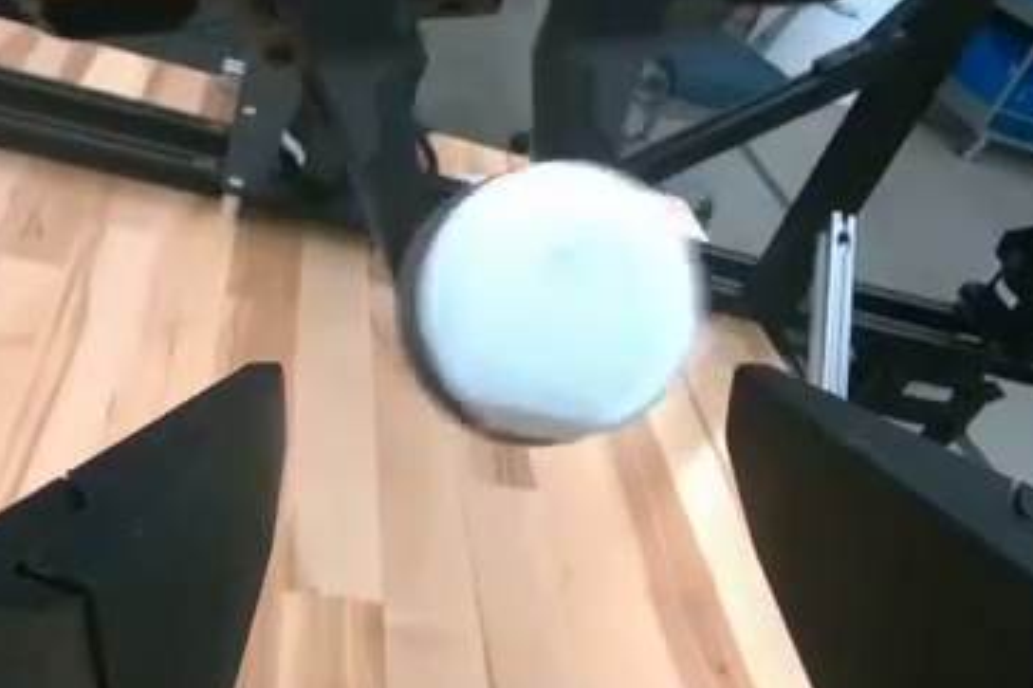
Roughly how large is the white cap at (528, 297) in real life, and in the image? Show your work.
Real span ≈ 2.7 cm
Edges: (418, 285), (701, 317)
Span in pixels = √((701 - 418)² + (317 - 285)²) = 285 px
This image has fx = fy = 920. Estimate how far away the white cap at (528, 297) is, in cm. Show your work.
Depth = focal length × real span / span in pixels = 920 × 2.7 / 285 = 8.7 cm
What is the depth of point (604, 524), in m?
0.48
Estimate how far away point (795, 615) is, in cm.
9.1
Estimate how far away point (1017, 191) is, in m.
4.40
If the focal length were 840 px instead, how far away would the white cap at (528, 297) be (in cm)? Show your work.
Depth = focal length × real span / span in pixels = 840 × 2.7 / 285 = 8.0 cm
